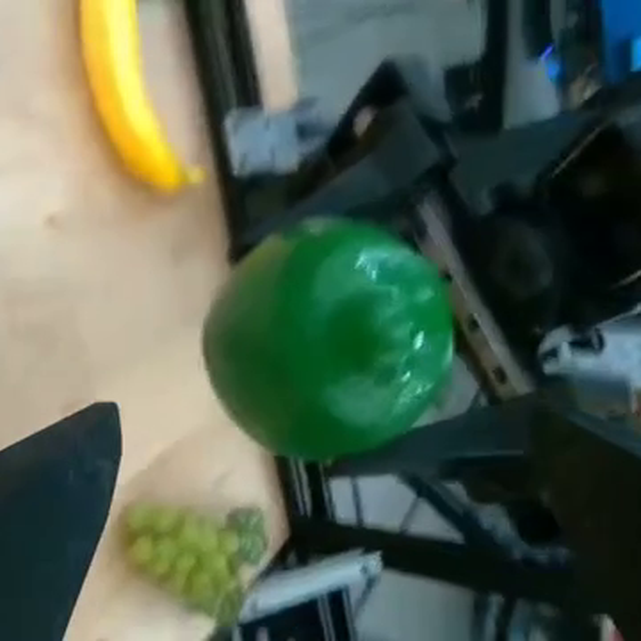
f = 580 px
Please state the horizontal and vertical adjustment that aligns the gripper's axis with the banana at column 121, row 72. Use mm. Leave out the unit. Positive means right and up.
[-114, 85]
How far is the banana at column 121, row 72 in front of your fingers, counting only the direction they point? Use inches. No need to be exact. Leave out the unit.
13
